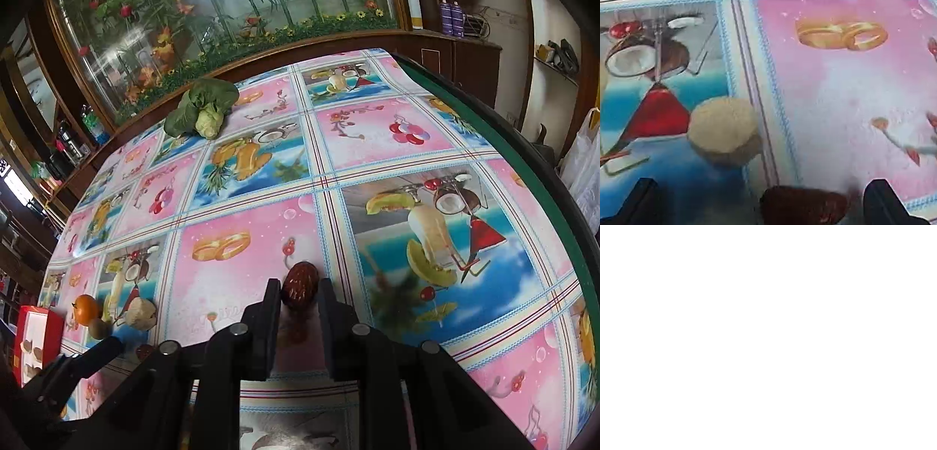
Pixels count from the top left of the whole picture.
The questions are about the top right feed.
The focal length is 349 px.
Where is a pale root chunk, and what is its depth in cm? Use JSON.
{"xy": [725, 130], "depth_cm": 12.4}
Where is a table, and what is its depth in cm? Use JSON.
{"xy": [823, 70], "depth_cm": 16.7}
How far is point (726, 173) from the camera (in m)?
0.13
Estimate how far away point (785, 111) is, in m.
0.15
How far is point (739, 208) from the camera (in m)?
0.12
